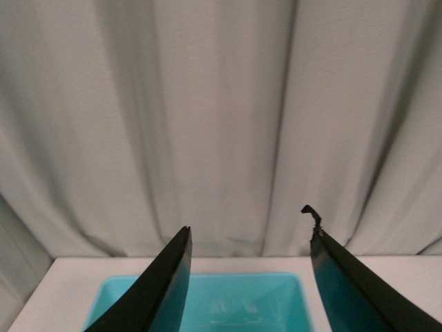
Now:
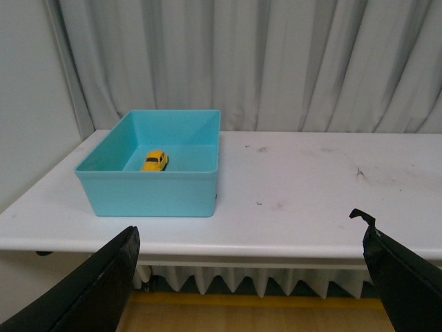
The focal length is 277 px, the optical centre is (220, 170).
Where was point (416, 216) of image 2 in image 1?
out of view
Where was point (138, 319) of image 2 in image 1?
out of view
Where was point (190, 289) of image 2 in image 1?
out of view
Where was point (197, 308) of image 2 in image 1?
out of view
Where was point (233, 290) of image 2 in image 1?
out of view
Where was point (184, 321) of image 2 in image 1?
out of view
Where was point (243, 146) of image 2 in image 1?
hidden
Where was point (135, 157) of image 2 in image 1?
hidden
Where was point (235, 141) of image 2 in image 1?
hidden
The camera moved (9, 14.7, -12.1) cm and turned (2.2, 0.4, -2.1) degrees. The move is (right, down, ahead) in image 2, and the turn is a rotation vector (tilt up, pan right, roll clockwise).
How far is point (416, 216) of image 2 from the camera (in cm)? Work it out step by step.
In image 1: out of view, so can't triangulate
Depth: about 50.2 cm
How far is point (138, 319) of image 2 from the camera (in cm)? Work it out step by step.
In image 1: out of view, so can't triangulate
Depth: about 93.5 cm
